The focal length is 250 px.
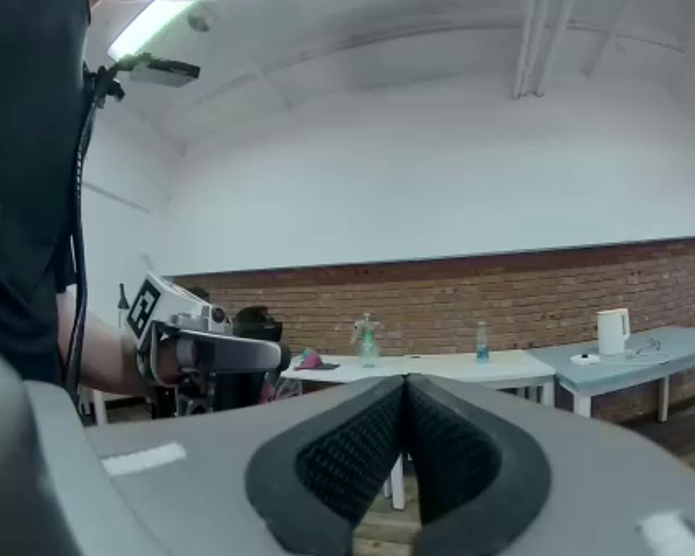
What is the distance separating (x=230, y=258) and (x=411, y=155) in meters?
1.754

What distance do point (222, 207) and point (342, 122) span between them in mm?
1387

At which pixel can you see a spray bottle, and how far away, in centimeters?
(365,335), 143.4 centimeters

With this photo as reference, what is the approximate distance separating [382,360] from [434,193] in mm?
1175

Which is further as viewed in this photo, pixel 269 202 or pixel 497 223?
pixel 269 202

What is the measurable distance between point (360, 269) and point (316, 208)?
0.592 m

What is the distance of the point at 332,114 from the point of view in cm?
202.9

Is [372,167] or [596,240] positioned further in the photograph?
[372,167]

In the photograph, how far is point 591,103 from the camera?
1138 mm

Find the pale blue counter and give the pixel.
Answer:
(656, 347)

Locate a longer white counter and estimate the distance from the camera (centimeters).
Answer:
(512,363), 107.6 centimeters

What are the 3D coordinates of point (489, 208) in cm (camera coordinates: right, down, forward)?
(92.9, -45.8, 143.8)

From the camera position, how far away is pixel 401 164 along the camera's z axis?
1716mm

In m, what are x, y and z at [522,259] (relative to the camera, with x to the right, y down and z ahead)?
(1.177, -0.105, 1.430)

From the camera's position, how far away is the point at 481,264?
60.59 inches

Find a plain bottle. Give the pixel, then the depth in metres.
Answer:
(482, 340), 1.202 metres

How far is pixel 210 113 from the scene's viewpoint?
2.336 meters

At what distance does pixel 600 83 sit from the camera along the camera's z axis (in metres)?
1.093

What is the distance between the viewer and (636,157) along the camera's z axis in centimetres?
98.0

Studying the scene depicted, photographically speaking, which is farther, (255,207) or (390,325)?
(255,207)

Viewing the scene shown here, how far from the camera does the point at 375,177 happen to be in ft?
5.847
